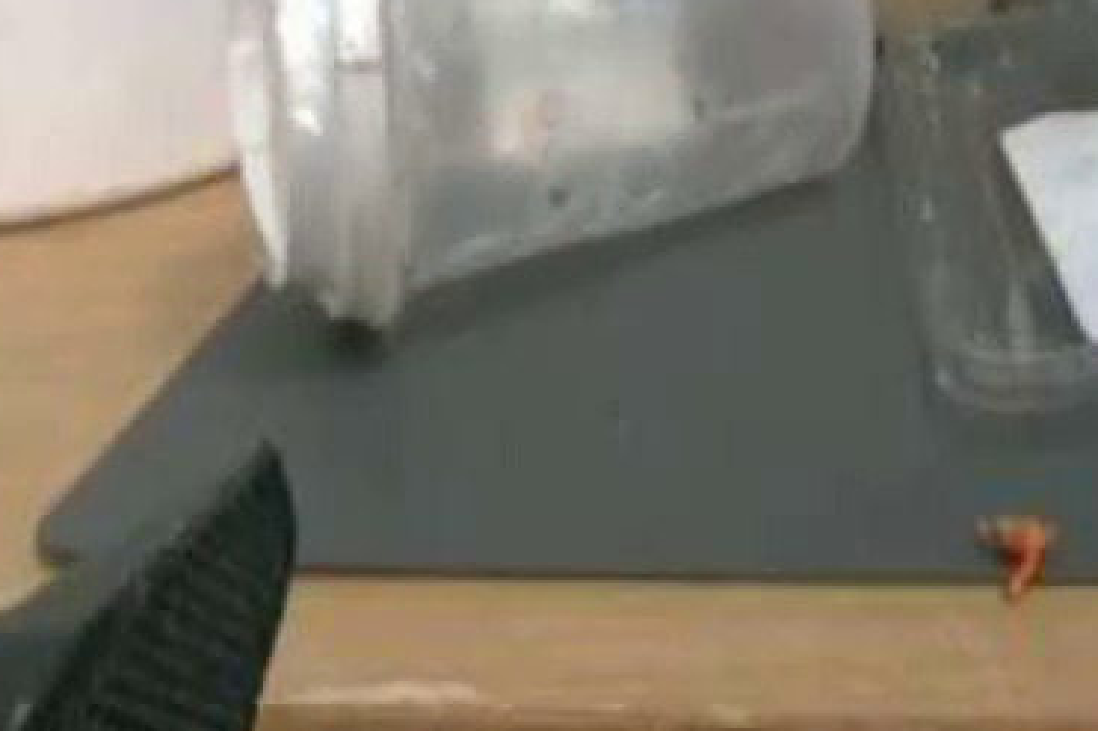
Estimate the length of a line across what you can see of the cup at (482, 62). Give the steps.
Real size ≈ 16.3 cm
Opposite edges: (233, 79), (874, 37)
Size in the image = √((874 - 233)² + (79 - 37)²) = 642 px
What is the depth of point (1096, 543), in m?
0.258
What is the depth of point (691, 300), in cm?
34.9
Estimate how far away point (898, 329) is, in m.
0.332
